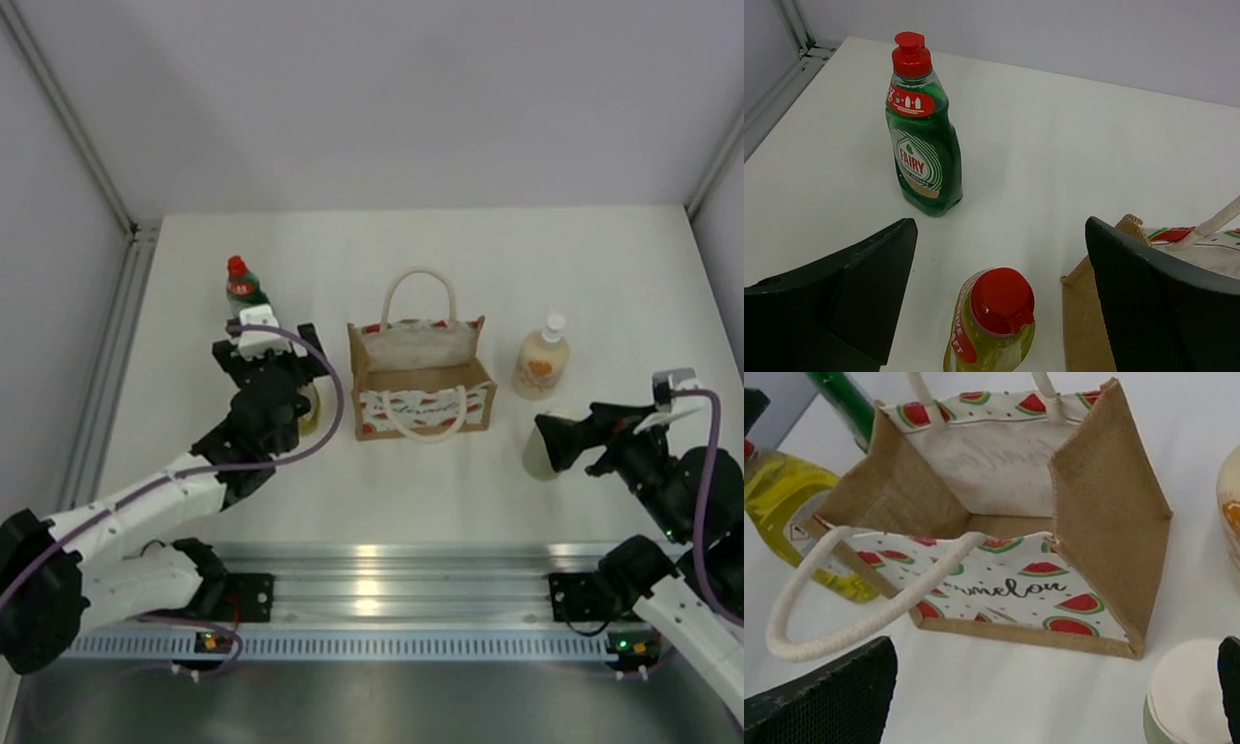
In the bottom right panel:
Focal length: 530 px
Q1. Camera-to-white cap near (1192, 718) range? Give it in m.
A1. 0.211

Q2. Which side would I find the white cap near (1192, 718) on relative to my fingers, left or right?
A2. right

